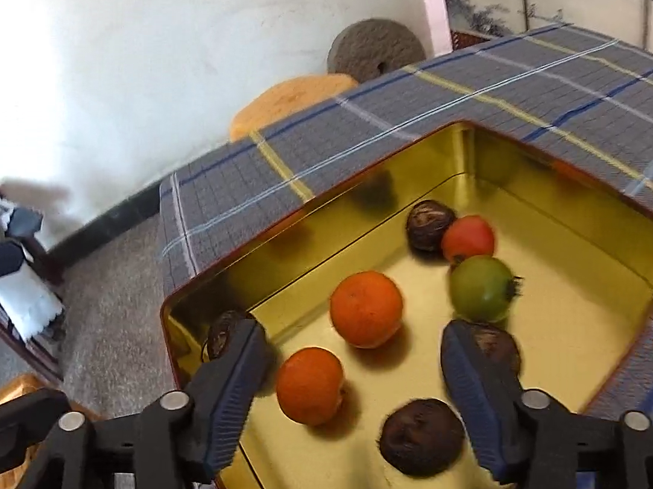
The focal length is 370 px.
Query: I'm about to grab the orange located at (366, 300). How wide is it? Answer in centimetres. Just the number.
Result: 3.7
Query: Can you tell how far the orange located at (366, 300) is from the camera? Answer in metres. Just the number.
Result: 0.179
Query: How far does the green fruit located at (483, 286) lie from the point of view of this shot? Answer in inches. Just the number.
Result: 6.7
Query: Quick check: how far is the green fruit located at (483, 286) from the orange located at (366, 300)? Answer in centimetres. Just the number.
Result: 5.7
